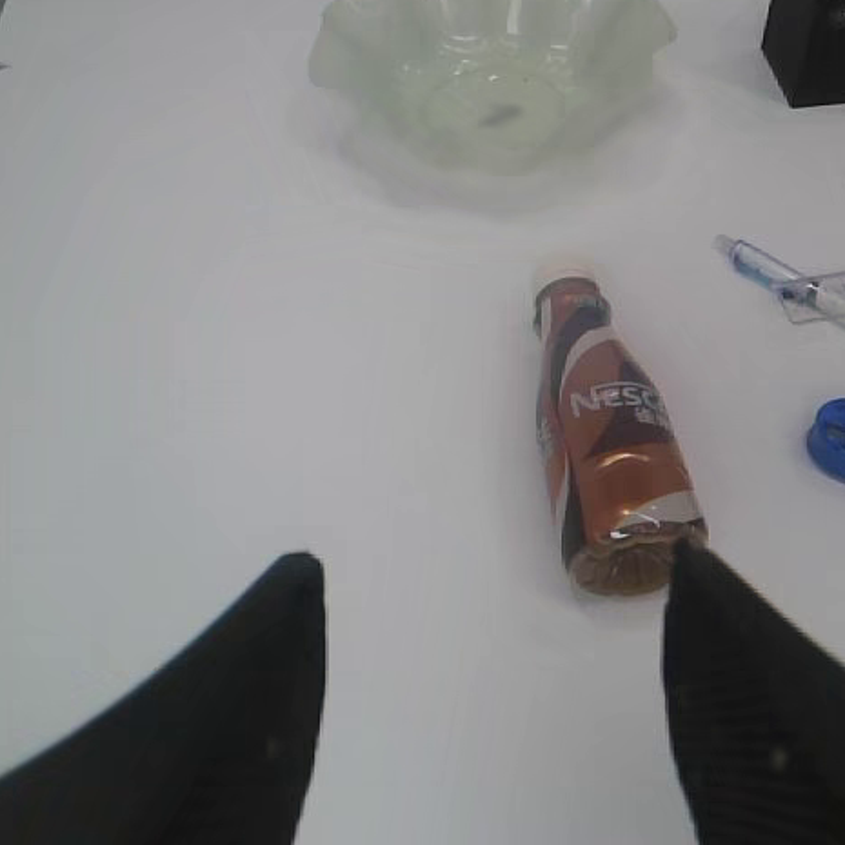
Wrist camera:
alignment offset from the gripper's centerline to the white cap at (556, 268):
3 cm right; 3 cm down
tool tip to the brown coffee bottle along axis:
21 cm
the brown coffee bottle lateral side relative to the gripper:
right
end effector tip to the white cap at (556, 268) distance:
33 cm
